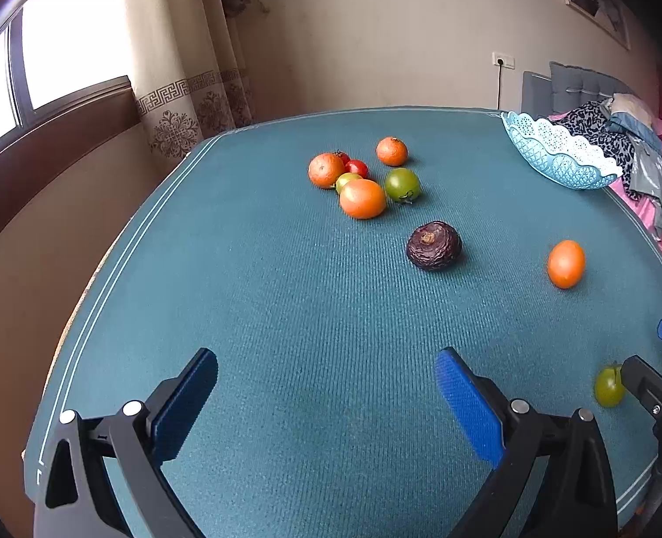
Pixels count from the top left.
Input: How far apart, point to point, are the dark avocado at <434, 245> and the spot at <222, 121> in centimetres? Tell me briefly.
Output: 83.2 cm
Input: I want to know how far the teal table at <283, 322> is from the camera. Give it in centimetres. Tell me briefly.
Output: Roughly 17.8 cm.
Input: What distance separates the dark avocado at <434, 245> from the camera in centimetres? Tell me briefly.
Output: 18.2 cm.
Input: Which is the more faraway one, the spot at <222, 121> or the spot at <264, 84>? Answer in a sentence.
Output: My answer is the spot at <264, 84>.
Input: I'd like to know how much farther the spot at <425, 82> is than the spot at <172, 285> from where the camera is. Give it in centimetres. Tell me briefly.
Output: Approximately 101.2 cm.
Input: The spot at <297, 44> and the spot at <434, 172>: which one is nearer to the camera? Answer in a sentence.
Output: The spot at <434, 172> is nearer.
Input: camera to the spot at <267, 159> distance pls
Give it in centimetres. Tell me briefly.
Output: Estimated at 37.0 cm.
